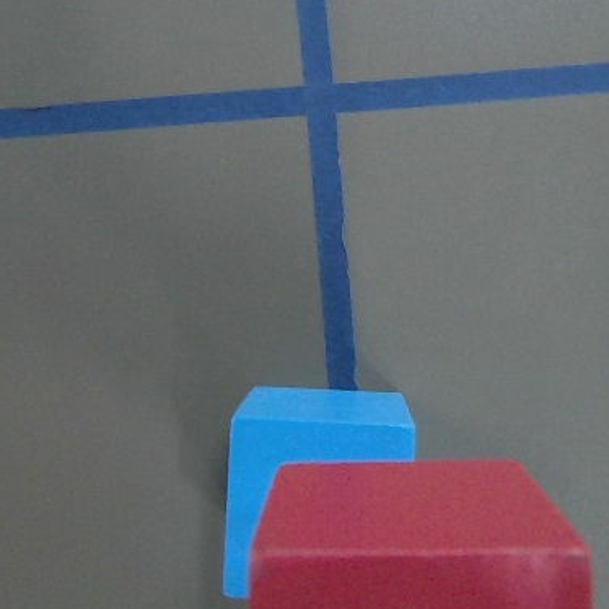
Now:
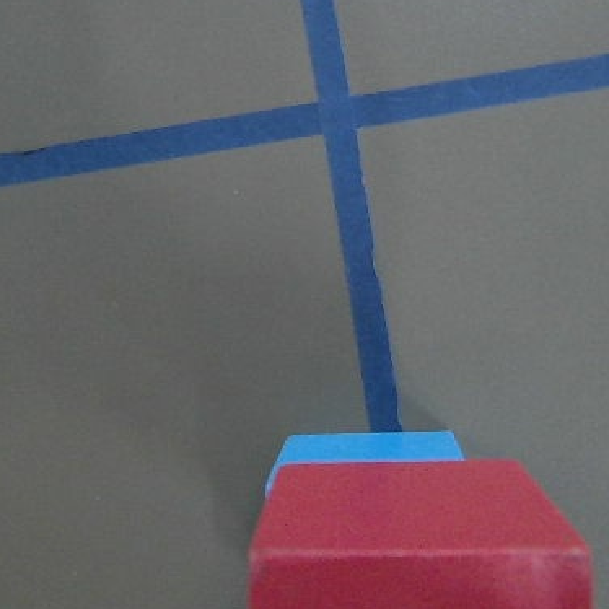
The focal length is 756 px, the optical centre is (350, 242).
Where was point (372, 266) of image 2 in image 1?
[340, 238]
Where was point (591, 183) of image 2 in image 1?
[542, 179]
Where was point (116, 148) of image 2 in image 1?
[116, 113]
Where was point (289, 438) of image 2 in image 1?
[253, 390]
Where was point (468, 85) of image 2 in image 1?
[439, 83]
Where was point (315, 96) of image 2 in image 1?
[301, 81]
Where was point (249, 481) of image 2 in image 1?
[215, 424]
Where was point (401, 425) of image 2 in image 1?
[357, 385]
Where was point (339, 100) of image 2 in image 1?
[323, 86]
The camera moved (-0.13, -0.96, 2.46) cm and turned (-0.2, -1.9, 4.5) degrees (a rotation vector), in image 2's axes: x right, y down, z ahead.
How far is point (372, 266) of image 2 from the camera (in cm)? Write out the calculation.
Match in image 1: (340, 238)
Lens distortion: small
With the camera's turn undone = (340, 238) rotated by (0.2, 1.9, -4.5) degrees = (365, 235)
Shift in y = 235 − 266 = -31 px
Pixels from centre = 235 − 242 = -7 px
Depth = (focal length × move down − pixels from centre × move ahead) / shift = (756 × (-0.96) − (-7) × 2.46) / (-31) = (-725.76 − (-17.22)) / (-31) = -708.54 / (-31) = 22.9 cm
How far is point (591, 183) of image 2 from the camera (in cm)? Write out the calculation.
Match in image 1: (542, 179)
Lens distortion: small
With the camera's turn undone = (542, 179) rotated by (0.2, 1.9, -4.5) degrees = (563, 160)
Shift in x = 563 − 591 = -28 px
Pixels from centre = 563 − 350 = 213 px
Depth = (focal length × move right − pixels from centre × move ahead) / shift = (756 × (-0.13) − 213 × 2.46) / (-28) = (-98.28 − 523.98) / (-28) = -622.26 / (-28) = 22.2 cm
